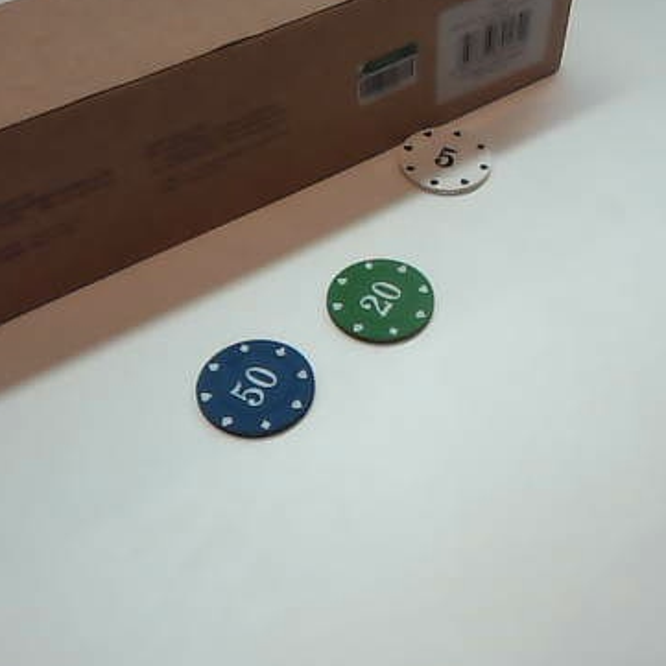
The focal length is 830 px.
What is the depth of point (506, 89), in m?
0.36
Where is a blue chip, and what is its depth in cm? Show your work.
Pixel: (253, 388)
Endpoints: (196, 389), (314, 389)
Size in the image = 314 - 196 = 118 px
Real size ~ 3.8 cm
Distance = focal length * real size / size in the image = 830 * 3.8 / 118 = 26.7 cm
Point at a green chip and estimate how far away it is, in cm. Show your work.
Pixel: (380, 299)
Endpoints: (327, 301), (434, 301)
Size in the image = 434 - 327 = 107 px
Real size ~ 3.8 cm
Distance = focal length * real size / size in the image = 830 * 3.8 / 107 = 29.5 cm
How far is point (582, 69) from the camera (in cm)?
38.2
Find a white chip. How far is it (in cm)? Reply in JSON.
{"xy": [445, 157], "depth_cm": 34.1}
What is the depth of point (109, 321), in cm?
28.8
